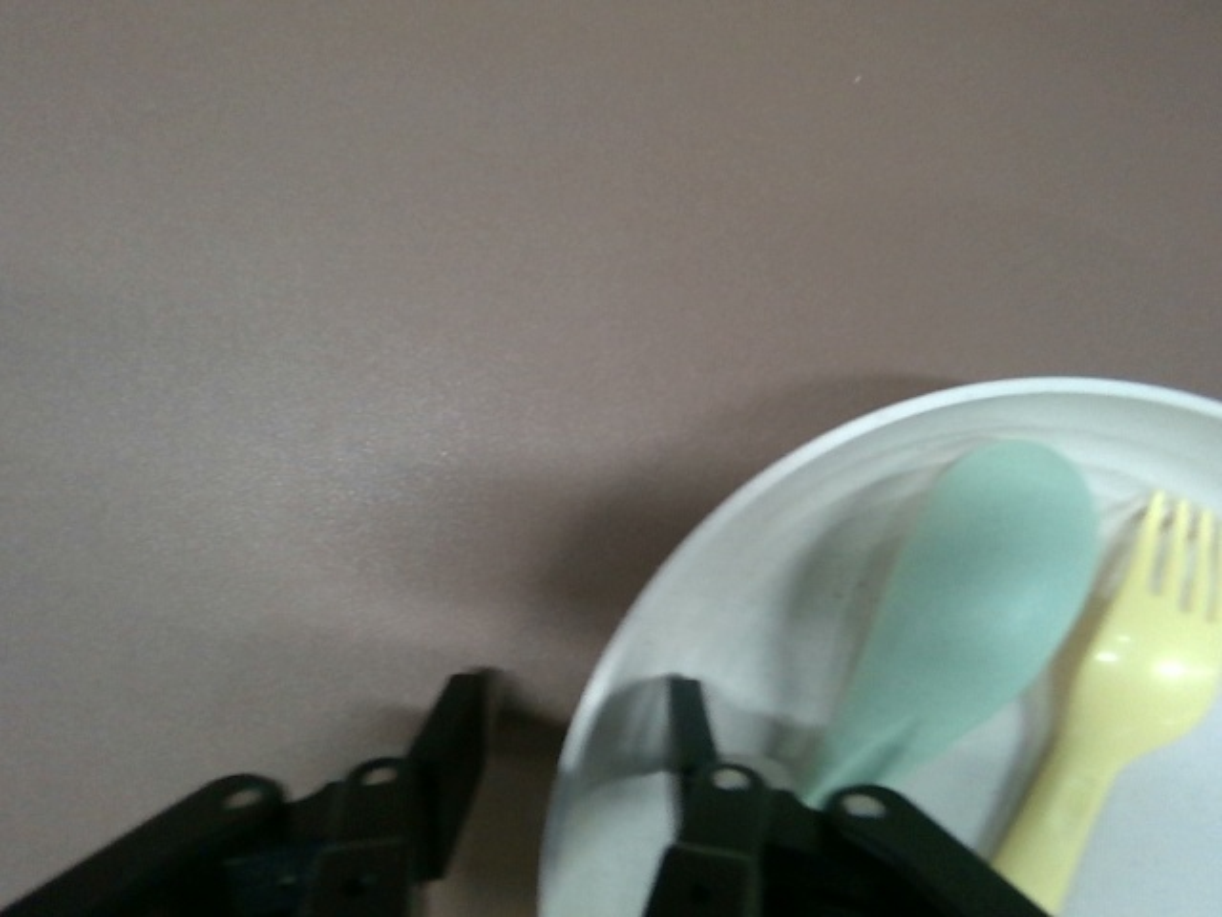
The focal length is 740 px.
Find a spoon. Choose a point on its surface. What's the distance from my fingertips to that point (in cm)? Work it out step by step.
Where the fingertips would meet: pixel (570, 746), depth ~ 16.4 cm
Spoon: pixel (967, 610), depth ~ 14.1 cm
Ahead = object depth - fingertip depth = 14.1 - 16.4 = -2.3 cm
Right of the fingertips ~ 7.7 cm
Down from the fingertips ~ -3.5 cm
Distance = sqrt(ahead**2 + right**2 + down**2) = sqrt((-2.3)**2 + 7.7**2 + (-3.5)**2) = 8.8 cm
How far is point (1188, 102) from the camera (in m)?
0.177
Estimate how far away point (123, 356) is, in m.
0.164
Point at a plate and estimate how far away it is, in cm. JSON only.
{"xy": [762, 575], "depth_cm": 16.0}
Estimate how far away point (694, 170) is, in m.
0.172
